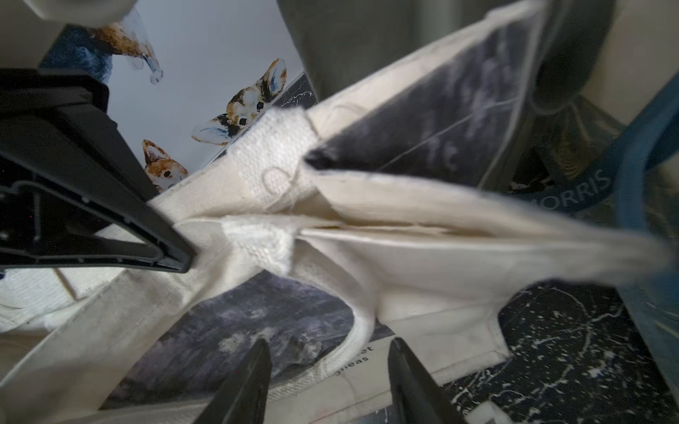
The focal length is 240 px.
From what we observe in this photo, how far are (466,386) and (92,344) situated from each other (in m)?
0.33

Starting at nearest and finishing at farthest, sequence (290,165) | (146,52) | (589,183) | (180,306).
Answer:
(290,165) < (180,306) < (589,183) < (146,52)

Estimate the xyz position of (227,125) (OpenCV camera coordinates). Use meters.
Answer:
(-0.266, -0.217, 0.620)

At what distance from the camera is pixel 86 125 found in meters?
0.11

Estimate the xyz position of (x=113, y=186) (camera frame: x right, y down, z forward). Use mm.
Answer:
(-90, -11, 98)

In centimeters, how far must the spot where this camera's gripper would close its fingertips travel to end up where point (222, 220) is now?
6.7

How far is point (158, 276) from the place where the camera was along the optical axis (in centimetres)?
12.3

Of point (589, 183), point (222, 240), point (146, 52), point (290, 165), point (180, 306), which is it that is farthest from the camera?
point (146, 52)

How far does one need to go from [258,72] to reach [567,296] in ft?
2.23

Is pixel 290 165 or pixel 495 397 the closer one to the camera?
pixel 290 165

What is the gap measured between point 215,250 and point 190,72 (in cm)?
54.6

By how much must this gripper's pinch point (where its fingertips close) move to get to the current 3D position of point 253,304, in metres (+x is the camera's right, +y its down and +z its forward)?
(-0.051, 0.005, 0.062)

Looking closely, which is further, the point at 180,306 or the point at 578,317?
the point at 578,317

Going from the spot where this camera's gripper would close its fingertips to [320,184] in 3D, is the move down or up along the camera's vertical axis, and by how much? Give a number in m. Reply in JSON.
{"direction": "up", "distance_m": 0.061}

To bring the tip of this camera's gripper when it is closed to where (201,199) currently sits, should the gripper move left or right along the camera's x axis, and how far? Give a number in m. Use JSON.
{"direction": "left", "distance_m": 0.056}

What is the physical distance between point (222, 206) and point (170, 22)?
534mm

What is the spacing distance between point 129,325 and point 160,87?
530 mm

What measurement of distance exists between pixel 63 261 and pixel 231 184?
0.264 ft

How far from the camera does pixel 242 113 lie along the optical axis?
24.46 inches

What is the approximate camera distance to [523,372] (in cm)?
25.0

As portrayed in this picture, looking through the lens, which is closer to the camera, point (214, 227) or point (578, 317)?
point (214, 227)

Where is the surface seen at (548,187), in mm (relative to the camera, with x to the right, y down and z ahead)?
(275, -32, 298)

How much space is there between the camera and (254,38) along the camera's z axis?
1.742ft

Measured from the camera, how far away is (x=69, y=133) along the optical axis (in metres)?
0.10

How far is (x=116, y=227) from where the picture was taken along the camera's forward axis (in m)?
0.10

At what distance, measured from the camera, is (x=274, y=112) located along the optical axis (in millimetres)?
90

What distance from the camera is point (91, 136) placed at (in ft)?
0.35
